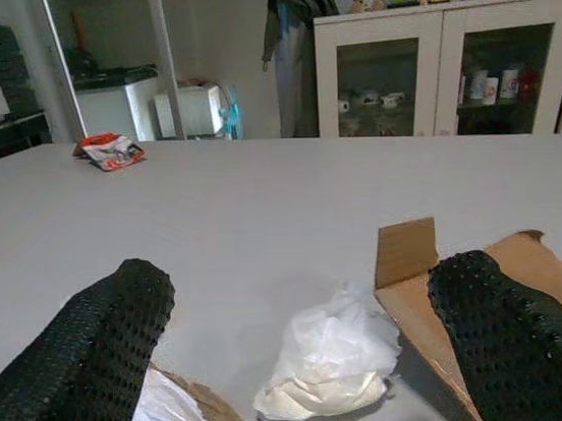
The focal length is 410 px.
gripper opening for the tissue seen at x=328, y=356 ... 1.9 inches.
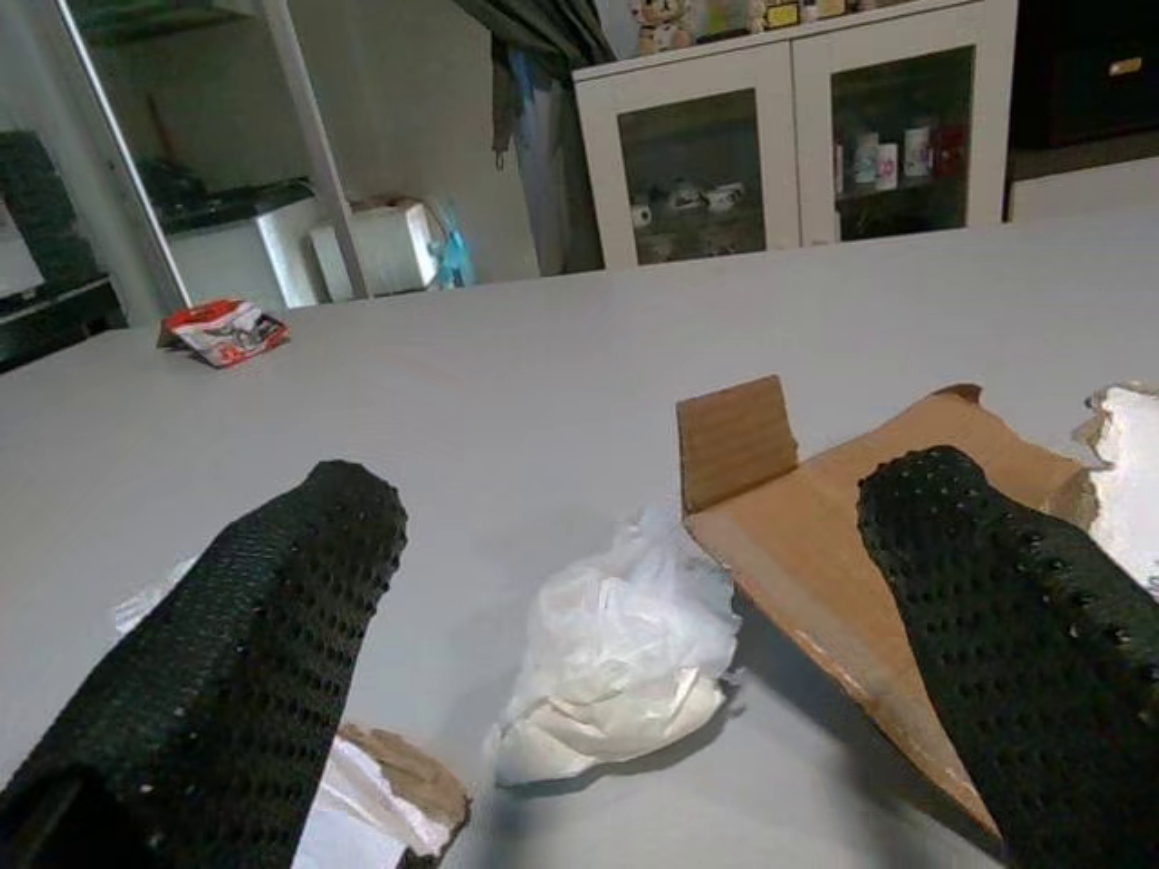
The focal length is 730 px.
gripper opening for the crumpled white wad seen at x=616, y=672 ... 1.7 inches.
